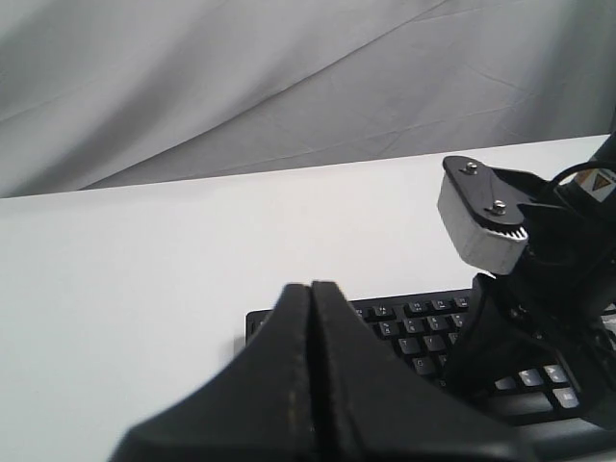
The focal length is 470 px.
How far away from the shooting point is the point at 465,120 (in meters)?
1.058

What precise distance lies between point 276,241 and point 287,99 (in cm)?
52.5

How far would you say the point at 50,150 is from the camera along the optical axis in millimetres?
869

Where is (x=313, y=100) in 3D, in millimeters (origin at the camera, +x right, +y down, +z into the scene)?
(14, -223, 967)

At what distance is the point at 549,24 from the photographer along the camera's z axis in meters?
0.970

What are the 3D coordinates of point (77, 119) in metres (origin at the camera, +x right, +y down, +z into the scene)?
(-0.413, -0.162, 0.863)

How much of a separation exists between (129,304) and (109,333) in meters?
0.035

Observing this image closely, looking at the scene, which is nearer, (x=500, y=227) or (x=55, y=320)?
(x=500, y=227)

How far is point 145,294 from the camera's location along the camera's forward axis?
437 millimetres

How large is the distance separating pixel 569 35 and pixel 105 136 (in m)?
0.949

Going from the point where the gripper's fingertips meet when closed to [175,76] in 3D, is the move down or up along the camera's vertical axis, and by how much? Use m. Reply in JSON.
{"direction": "up", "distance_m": 0.277}

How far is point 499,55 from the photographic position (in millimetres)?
996

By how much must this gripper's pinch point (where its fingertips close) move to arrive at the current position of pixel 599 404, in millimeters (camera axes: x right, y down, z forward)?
(124, 52, 86)

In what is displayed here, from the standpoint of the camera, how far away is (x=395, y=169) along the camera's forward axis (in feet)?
2.013

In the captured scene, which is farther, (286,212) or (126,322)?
(286,212)

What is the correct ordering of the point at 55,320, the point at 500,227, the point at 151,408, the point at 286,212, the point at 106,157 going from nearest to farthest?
the point at 500,227
the point at 151,408
the point at 55,320
the point at 286,212
the point at 106,157

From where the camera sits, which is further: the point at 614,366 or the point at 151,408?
the point at 151,408

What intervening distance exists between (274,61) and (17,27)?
1.391ft

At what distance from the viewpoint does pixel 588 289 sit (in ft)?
0.718

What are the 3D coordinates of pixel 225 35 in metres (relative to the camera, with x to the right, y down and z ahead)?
(-0.145, -0.314, 0.858)

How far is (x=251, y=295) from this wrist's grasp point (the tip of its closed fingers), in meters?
0.314

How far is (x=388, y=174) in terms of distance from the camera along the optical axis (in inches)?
23.81

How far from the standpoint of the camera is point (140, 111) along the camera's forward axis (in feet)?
2.932

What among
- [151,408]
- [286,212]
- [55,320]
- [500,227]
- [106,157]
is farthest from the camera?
[106,157]

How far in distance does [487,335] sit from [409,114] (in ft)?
2.706

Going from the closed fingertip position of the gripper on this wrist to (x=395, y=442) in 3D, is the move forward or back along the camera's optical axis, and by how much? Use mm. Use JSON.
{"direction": "back", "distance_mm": 70}

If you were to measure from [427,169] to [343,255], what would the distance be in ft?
0.689
